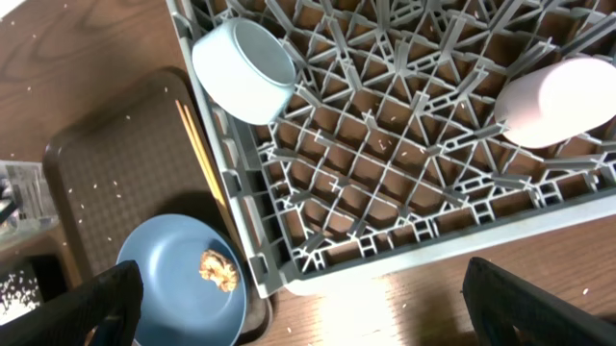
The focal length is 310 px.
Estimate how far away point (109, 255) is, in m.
0.495
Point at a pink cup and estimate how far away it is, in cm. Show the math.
Pixel: (558, 100)
Endpoints: (544, 67), (572, 137)
Size in pixels = sqrt((572 - 544)^2 + (137 - 67)^2) = 75 px
True size: about 6.4 cm
Depth = focal length * true size / size in pixels = 310 * 6.4 / 75 = 26.5 cm
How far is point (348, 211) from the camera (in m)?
0.391
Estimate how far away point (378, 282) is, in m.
0.386
